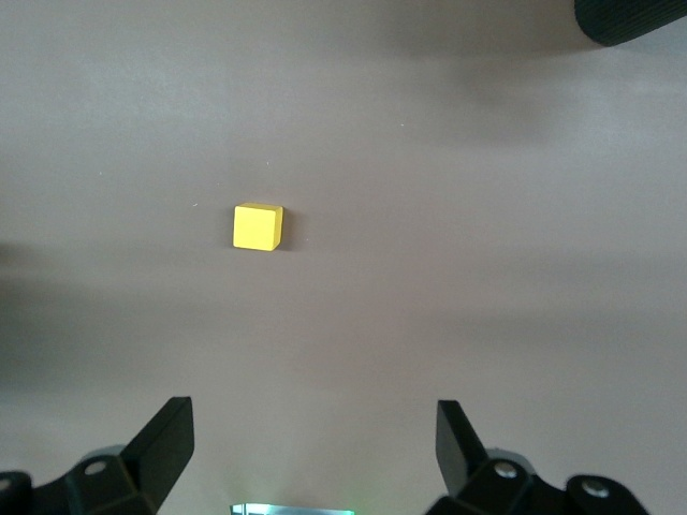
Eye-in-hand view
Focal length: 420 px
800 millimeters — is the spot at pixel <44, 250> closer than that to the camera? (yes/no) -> yes
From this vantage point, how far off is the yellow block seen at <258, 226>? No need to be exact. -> 494 millimeters
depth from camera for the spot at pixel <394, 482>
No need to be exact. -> 631 millimeters
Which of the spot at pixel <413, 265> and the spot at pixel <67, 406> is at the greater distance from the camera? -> the spot at pixel <67, 406>
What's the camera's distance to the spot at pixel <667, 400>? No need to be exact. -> 572 millimeters
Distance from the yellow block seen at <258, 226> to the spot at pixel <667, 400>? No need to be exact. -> 604 millimeters
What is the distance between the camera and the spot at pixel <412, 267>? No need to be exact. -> 547 millimeters
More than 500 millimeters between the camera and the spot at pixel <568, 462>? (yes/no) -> yes
